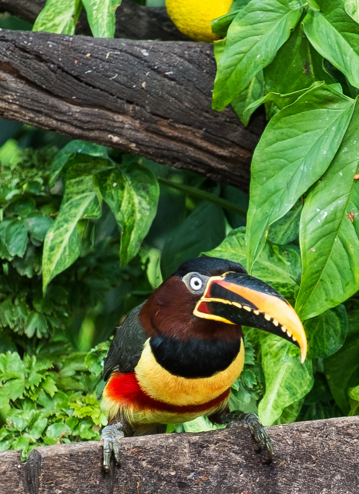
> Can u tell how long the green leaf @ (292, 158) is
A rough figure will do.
15 centimetres.
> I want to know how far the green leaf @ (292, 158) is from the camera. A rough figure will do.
62 centimetres.
